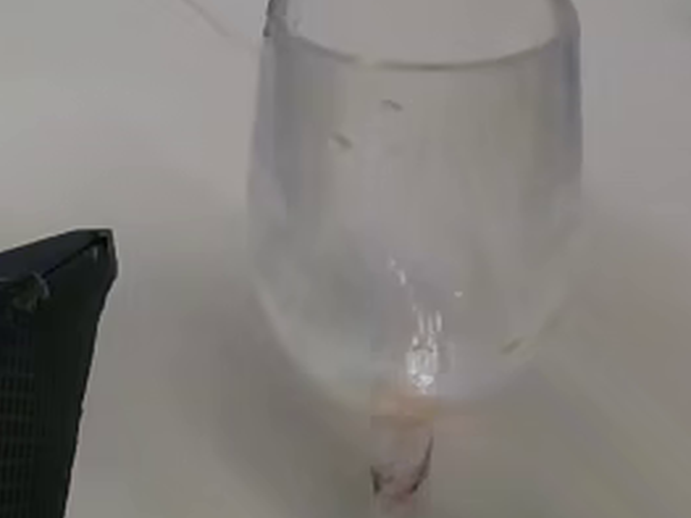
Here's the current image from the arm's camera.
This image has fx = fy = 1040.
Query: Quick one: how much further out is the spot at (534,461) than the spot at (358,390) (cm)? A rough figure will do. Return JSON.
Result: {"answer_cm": 10}
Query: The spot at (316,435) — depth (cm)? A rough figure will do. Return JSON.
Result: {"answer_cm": 33}
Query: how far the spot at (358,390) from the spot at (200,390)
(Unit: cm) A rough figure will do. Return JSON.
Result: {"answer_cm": 14}
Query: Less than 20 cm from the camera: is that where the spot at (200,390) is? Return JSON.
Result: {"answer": false}
